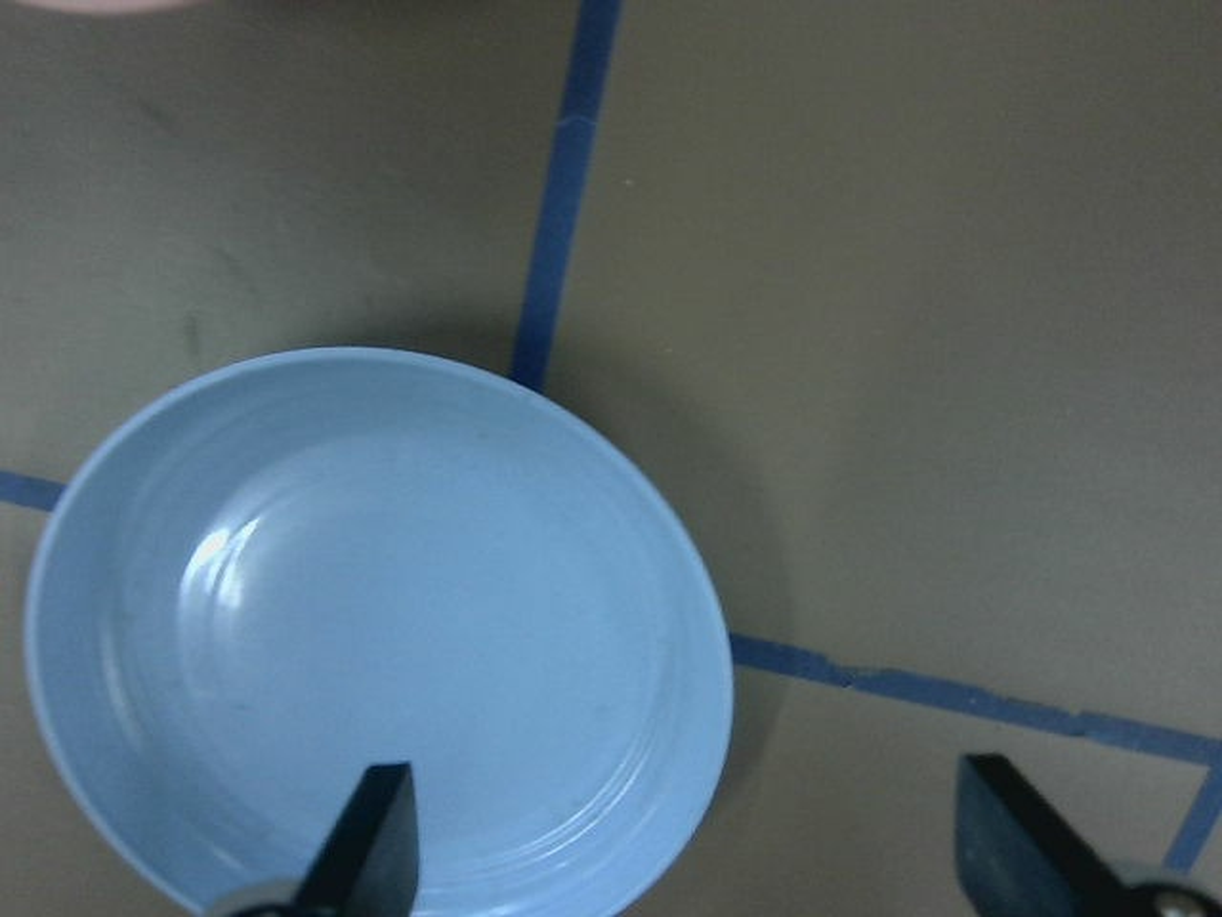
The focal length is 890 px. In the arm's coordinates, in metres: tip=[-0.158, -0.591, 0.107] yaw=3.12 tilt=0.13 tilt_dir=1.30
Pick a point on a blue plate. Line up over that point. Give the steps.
Blue plate: pixel (333, 562)
Where the gripper would land: (667, 582)
Gap right in the image ≈ -0.097 m
Gap up in the image ≈ 0.005 m
Image right, in the arm's axes = (cos(yaw), sin(yaw)) = (cos(3.12), sin(3.12)) = (-1.000, 0.022)
Image up, in the arm's axes = (-sin(yaw), cos(yaw)) = (-0.022, -1.000)
Move = gap right × image right + gap up × image up = -0.097 × (-1.000, 0.022) + 0.005 × (-0.022, -1.000) = (0.097, -0.007) m
Goal = tip + move = (-0.158, -0.591) + (0.097, -0.007) = (-0.061, -0.598) m
Length of the move = √(0.097² + (-0.007)²) = 0.097 m
Lined up already (within 0.02 m)? 0.097 ≥ 0.02, so no
